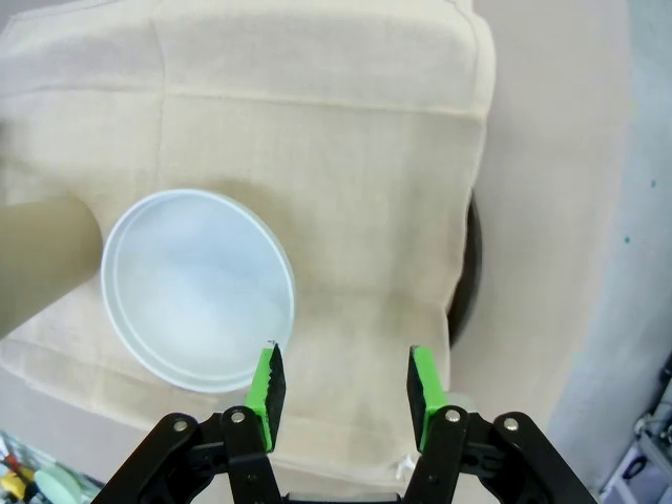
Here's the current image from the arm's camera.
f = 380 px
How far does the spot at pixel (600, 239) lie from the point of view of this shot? The estimated depth of the spot at pixel (600, 239) from the camera is 0.20 m.
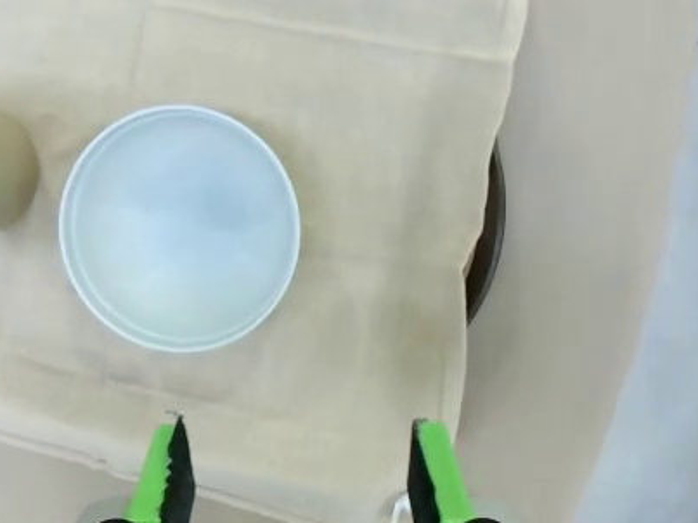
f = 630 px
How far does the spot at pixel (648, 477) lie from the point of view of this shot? The estimated depth of the spot at pixel (648, 477) from the camera is 1.18 m.
